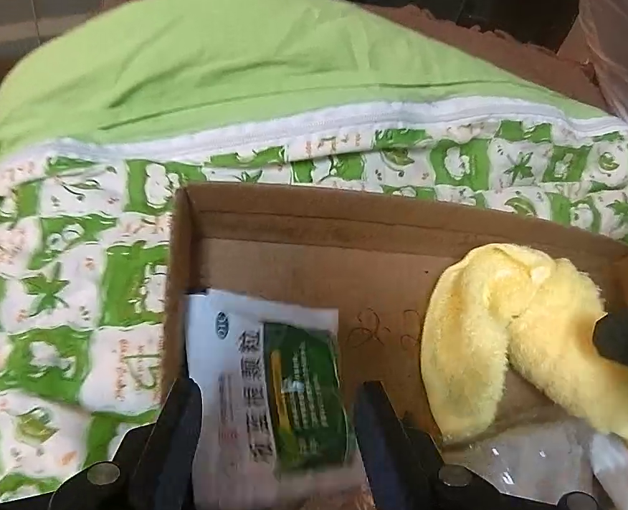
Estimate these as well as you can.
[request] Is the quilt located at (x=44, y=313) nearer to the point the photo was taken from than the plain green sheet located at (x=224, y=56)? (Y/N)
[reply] Y
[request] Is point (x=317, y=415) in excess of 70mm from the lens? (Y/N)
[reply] Y
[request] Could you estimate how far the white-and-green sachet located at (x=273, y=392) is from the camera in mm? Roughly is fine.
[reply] around 157mm
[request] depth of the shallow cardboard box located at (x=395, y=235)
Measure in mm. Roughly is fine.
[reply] around 215mm
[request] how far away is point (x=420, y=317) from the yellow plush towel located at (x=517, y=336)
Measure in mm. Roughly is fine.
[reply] around 49mm
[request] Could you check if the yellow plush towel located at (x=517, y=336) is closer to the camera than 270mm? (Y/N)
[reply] Y
